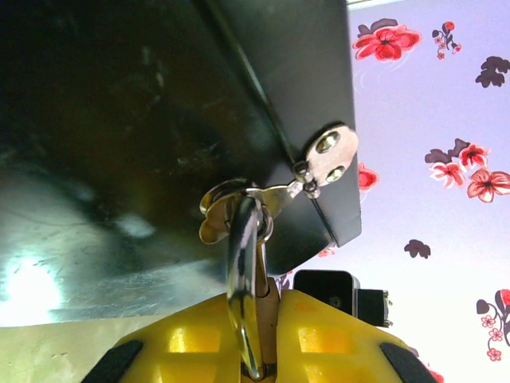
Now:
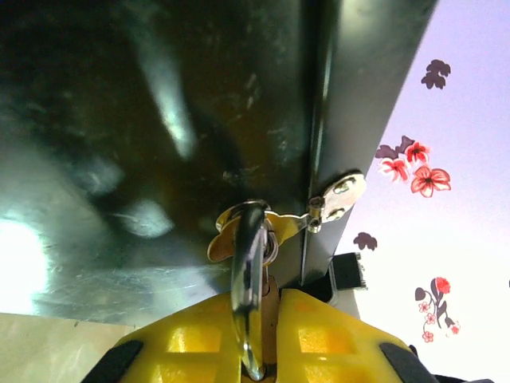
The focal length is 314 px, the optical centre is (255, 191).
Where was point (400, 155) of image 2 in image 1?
[453, 158]
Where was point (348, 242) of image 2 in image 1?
[398, 251]
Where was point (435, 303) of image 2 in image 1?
[501, 318]
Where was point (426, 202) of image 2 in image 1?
[486, 207]
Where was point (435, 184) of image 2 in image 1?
[496, 188]
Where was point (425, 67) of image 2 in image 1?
[479, 65]
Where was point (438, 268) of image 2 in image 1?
[504, 279]
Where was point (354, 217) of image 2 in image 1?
[404, 224]
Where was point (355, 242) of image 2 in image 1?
[405, 249]
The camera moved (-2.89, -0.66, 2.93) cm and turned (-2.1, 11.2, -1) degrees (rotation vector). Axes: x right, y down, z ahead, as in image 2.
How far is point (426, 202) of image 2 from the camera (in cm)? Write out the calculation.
Match in image 1: (486, 207)
Lens distortion: small
With the camera's turn undone = (486, 207) rotated by (2.1, -11.2, 1) degrees = (402, 197)
Disparity in x = 402 - 426 = -24 px
Pixels from centre = 402 - 255 = 147 px
Depth = (focal length * move right - pixels from centre * move ahead) / disparity = (314 * (-2.89) - 147 * 2.93) / (-24) = (-907.46 - 430.71) / (-24) = -1338.17 / (-24) = 55.8 cm
